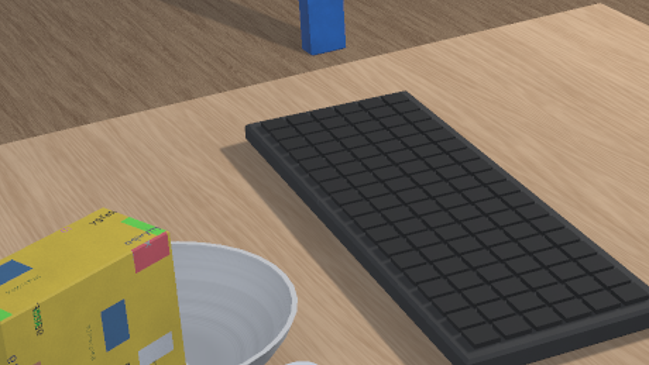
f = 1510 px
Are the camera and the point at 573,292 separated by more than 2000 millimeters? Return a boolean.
False
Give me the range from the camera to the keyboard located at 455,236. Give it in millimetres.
918
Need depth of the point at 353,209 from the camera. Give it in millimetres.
959
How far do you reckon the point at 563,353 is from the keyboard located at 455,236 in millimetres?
126
